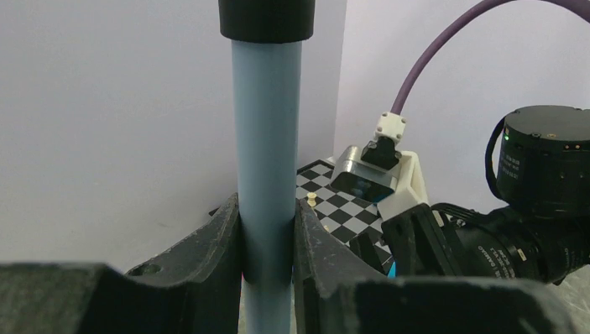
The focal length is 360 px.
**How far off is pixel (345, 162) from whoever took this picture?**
0.259 meters

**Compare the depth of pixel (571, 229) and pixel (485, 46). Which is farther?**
pixel (485, 46)

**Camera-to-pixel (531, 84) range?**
0.612 meters

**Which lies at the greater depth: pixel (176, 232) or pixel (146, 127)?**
pixel (176, 232)

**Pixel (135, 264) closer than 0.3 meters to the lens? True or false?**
false

